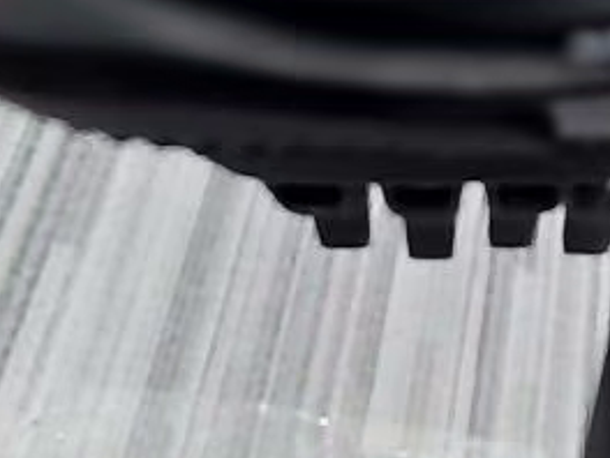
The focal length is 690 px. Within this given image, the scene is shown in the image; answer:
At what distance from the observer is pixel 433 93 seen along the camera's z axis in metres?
0.06

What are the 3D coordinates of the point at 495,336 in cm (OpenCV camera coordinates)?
(17.0, 9.9, 59.9)

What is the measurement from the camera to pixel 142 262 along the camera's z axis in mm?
635

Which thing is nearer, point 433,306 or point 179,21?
point 179,21

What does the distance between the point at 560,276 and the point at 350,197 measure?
56.5cm

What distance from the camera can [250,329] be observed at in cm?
61.1

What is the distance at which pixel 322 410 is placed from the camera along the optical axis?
23.09 inches

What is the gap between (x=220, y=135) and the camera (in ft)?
0.21

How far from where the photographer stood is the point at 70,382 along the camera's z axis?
23.97 inches

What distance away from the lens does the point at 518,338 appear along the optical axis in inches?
23.49

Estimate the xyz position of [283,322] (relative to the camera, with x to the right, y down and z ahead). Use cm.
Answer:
(-1.7, 8.3, 61.2)

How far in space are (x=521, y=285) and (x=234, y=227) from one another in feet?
0.87

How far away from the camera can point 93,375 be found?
2.000 ft

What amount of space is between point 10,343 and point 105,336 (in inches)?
2.77

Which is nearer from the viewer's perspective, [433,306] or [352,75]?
[352,75]

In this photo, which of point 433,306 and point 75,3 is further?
point 433,306

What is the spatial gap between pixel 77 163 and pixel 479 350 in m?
0.39

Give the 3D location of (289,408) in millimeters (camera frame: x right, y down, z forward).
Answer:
(-11, 152, 588)

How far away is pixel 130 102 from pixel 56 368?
1.948 ft

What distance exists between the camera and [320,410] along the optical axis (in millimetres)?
586

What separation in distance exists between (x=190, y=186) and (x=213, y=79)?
0.60m
